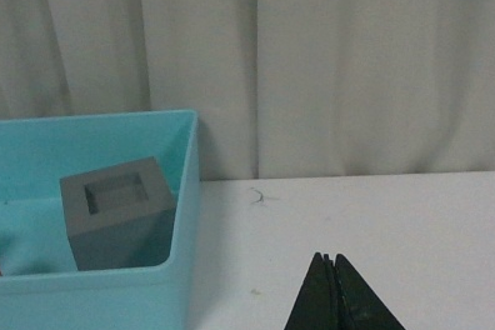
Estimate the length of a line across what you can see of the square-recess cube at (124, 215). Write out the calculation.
True span: about 8.9 cm
Edges: (66, 226), (175, 207)
Span in the image = sqrt((175 - 66)^2 + (226 - 207)^2) = 111 px
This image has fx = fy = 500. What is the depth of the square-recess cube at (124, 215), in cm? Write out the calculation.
Depth = focal length * true span / span in the image = 500 * 8.9 / 111 = 40.1 cm
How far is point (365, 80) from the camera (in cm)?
53.2
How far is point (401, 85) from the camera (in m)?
0.539
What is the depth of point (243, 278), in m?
0.465
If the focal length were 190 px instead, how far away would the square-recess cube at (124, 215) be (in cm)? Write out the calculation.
Depth = focal length * true span / span in the image = 190 * 8.9 / 111 = 15.2 cm
